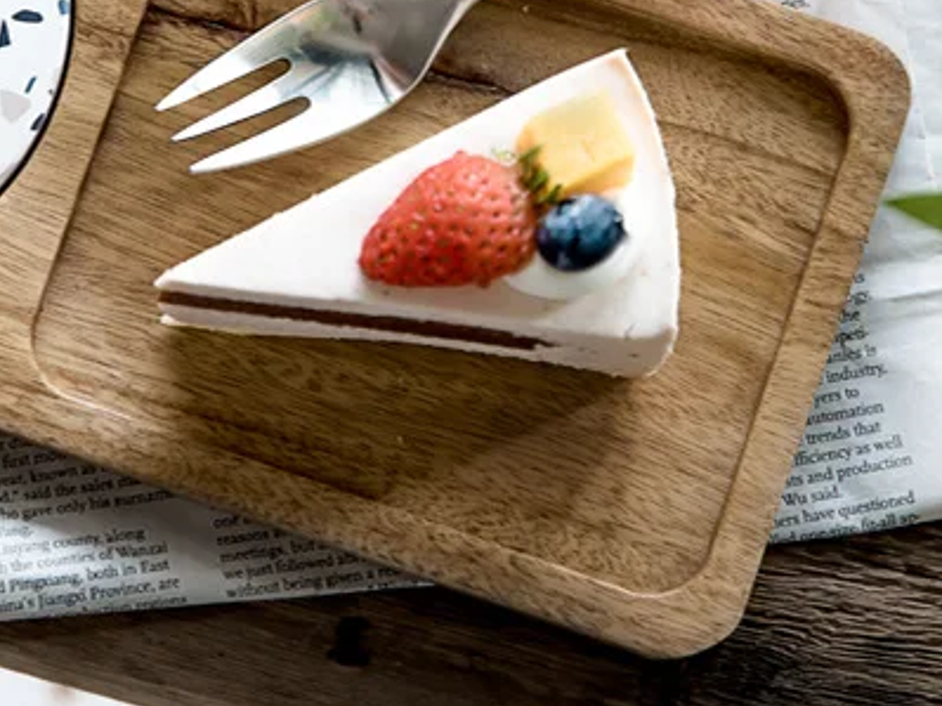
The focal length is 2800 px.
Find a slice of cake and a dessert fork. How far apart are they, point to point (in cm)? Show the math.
Slice of cake: at (475, 242), depth: about 53.8 cm
Dessert fork: at (421, 17), depth: about 56.2 cm
Offset in the image plane: about 4.4 cm
Depth offset = 56.2 - 53.8 = 2.4 cm
Distance = sqrt(offset in the image plane^2 + depth offset^2) = sqrt(4.4^2 + 2.4^2) = 5.0 cm
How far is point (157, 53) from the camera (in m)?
0.572
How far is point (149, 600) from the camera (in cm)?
57.3
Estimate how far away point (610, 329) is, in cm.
54.0
